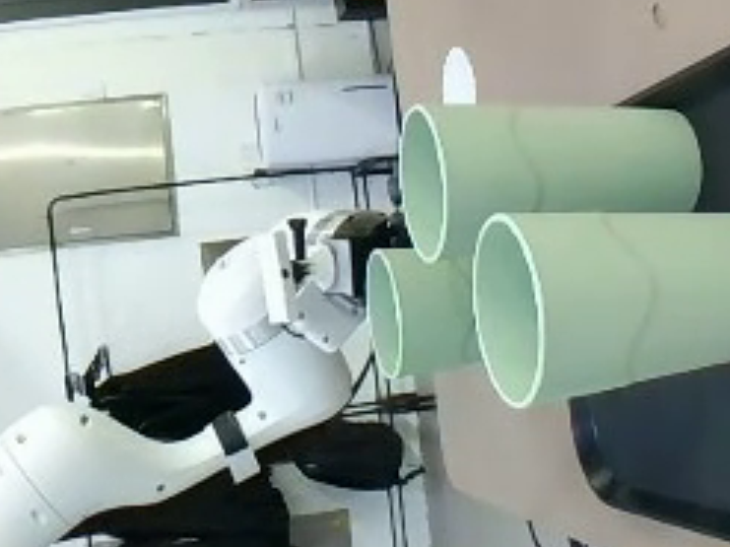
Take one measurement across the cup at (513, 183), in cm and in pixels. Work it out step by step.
Physical span ≈ 17.0 cm
Endpoints: (403, 183), (698, 183)
Apparent span = 698 − 403 = 295 px
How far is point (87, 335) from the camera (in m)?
4.168
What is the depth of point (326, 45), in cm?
430.6
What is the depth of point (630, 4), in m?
0.627
